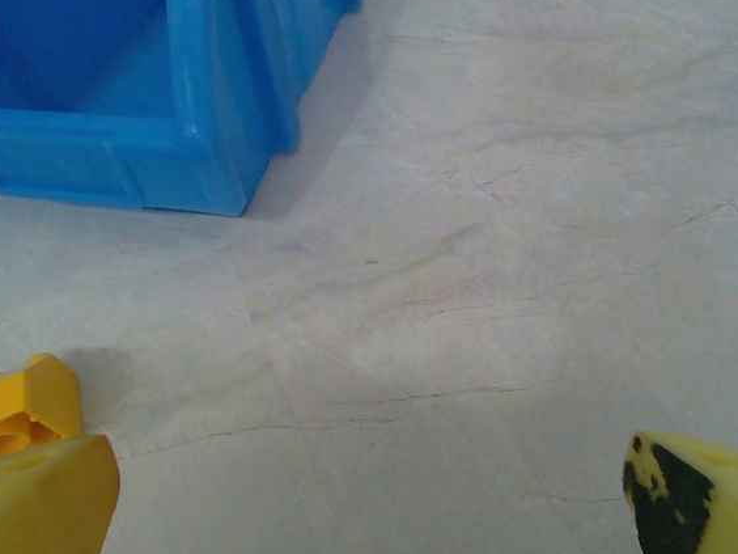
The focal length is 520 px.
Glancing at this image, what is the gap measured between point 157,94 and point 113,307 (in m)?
0.141

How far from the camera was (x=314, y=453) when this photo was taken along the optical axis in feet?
0.521

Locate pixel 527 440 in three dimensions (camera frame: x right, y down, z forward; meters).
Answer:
(0.048, 0.049, 0.155)

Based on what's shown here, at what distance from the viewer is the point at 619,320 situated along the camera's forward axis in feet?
0.580

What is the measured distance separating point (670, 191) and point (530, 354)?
9.9 cm

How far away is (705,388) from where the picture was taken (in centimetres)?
16.0

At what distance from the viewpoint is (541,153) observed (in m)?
0.229

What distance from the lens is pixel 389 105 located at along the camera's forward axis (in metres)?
0.261

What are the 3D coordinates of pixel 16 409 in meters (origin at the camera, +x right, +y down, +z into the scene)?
(-0.098, 0.037, 0.141)

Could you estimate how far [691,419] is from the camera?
0.155 meters

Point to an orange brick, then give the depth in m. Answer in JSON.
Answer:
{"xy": [9, 415], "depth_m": 0.141}

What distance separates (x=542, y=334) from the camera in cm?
17.6

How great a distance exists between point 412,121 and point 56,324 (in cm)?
17.9

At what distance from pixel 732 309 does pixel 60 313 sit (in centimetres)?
24.6

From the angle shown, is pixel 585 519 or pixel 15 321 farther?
pixel 15 321

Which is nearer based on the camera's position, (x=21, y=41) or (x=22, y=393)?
(x=22, y=393)

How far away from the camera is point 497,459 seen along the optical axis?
0.153 metres

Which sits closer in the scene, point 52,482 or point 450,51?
point 52,482
